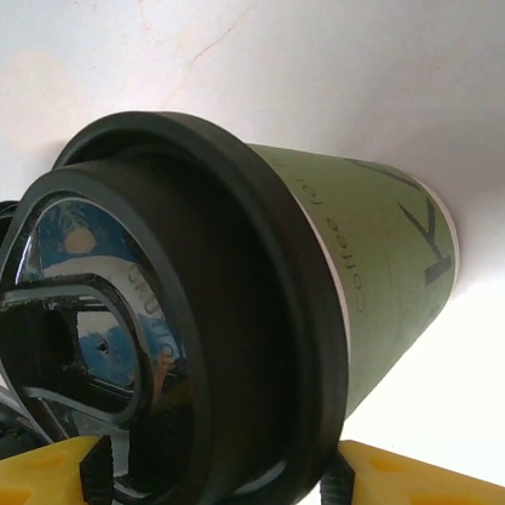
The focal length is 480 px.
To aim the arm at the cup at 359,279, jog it 2.7 centimetres right and 3.4 centimetres up.
